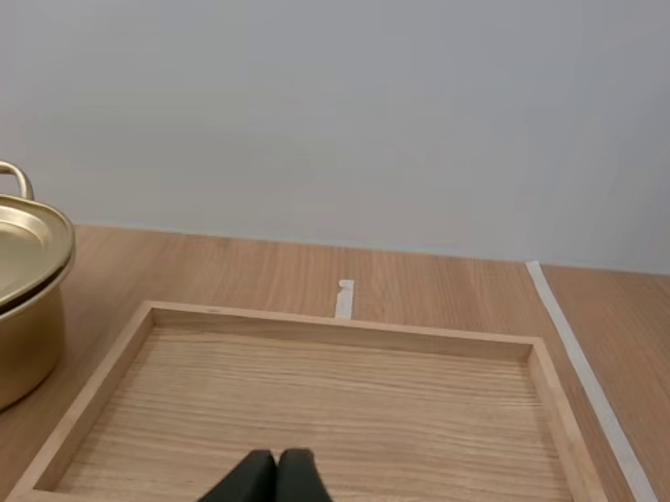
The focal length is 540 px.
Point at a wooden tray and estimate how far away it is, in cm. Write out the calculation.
Position in the image: (443, 434)
Edge pixels: (62, 419), (594, 471)
Span in the image = √((594 − 62)² + (471 − 419)²) = 535 px
True span ≈ 25.8 cm
Distance from the camera = focal length × true span ÷ span in the image = 540 × 25.8 ÷ 535 = 26.0 cm
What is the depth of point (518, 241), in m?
0.467
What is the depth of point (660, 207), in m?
0.441
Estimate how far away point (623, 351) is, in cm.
37.7
